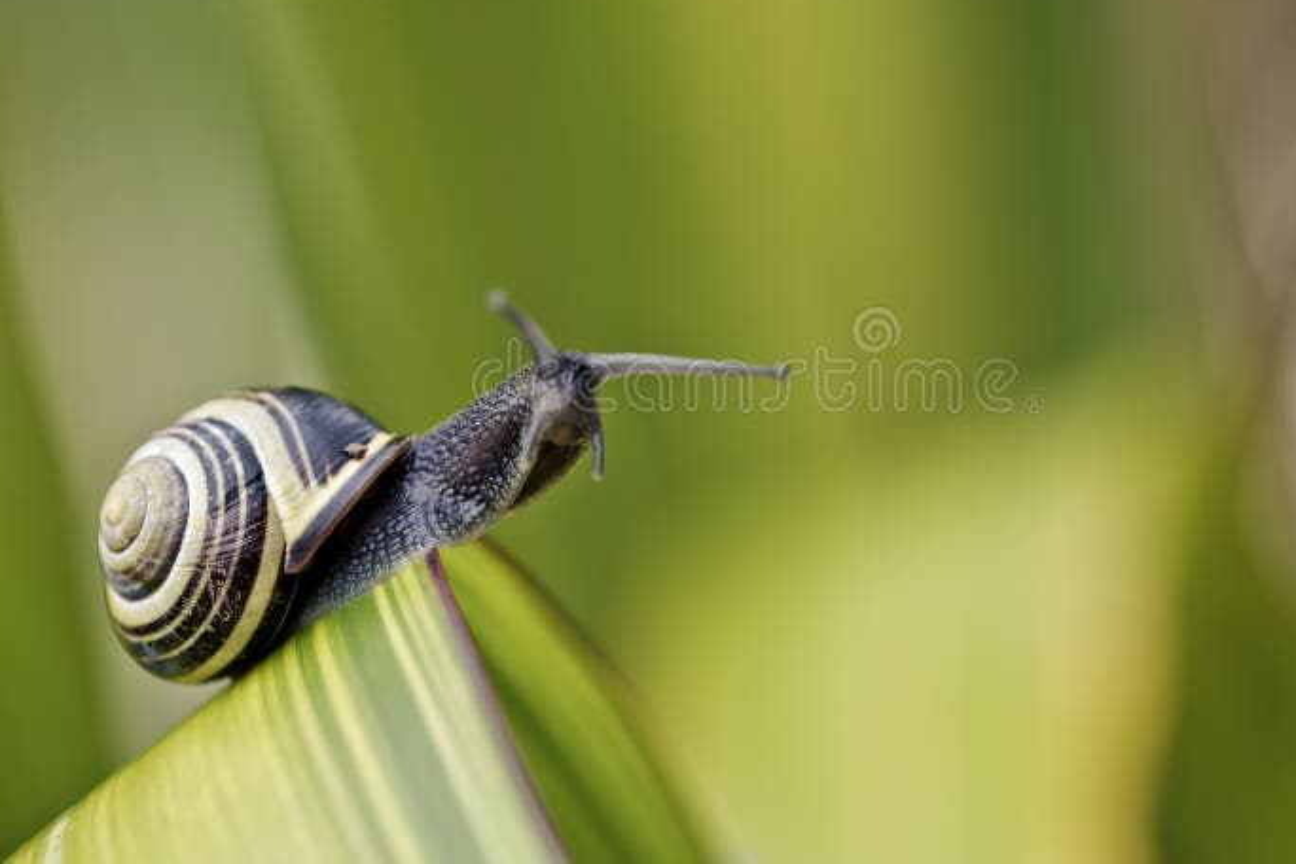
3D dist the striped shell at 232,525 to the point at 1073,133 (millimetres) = 58
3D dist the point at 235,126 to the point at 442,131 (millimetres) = 22
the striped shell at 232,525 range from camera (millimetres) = 112
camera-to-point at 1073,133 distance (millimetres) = 115
